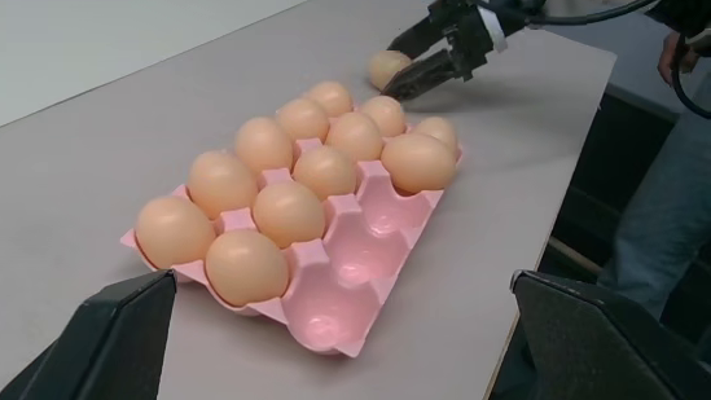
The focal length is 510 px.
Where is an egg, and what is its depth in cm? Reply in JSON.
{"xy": [246, 267], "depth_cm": 23.9}
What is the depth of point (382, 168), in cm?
32.3
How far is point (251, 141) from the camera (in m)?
0.315
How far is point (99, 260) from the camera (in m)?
0.280
